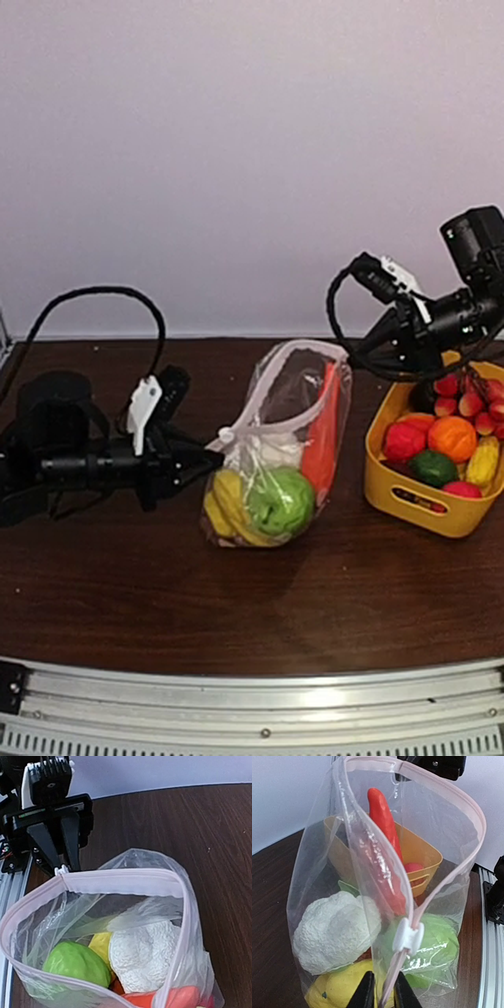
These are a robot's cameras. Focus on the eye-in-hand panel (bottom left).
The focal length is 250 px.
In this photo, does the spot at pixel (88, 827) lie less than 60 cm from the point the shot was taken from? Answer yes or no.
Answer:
Yes
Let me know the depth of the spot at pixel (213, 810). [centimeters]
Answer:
Close to 61.0 cm.
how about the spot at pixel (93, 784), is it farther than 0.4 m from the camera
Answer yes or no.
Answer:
Yes
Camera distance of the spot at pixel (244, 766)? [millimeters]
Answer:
Depth: 695 mm.
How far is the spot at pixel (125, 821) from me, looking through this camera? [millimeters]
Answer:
Roughly 624 mm.
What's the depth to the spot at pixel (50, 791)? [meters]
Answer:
Looks like 0.210 m.
